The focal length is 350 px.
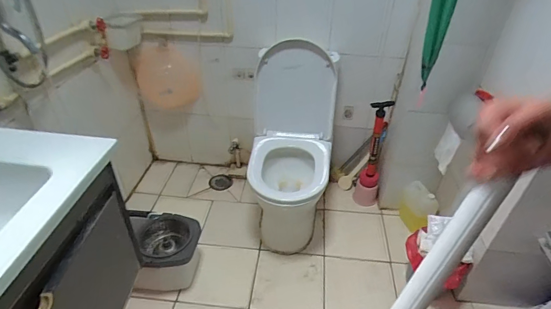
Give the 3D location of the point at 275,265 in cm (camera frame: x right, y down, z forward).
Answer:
(-0.1, 49.4, 154.7)

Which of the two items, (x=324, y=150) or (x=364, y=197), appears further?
(x=364, y=197)

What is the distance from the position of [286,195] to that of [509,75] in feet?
3.19

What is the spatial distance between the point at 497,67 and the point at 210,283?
1.44m

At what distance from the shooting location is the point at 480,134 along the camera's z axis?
1.217ft

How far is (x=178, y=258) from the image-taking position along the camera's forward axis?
1.34 m

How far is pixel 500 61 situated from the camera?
4.343 feet

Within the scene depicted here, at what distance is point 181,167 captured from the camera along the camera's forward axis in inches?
81.64

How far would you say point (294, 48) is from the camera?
1503 millimetres

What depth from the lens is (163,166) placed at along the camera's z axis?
2081 millimetres

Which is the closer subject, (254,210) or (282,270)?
(282,270)

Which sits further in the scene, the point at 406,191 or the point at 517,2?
the point at 406,191

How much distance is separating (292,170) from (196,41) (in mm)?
793

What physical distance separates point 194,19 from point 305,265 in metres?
1.29

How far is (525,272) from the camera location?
4.166 feet

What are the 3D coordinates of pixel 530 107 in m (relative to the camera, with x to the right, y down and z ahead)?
(0.253, -0.047, 0.346)

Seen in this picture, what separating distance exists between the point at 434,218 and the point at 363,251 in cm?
37.4

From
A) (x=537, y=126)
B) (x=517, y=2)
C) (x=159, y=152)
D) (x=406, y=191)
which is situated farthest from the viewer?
(x=159, y=152)

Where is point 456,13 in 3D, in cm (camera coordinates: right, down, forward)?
(59.9, -46.8, 115.3)

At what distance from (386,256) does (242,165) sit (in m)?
0.96

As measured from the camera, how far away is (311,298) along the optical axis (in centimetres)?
143.1

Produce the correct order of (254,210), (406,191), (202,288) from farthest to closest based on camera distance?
(254,210) > (406,191) > (202,288)

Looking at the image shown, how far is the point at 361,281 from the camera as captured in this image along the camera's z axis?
1461mm
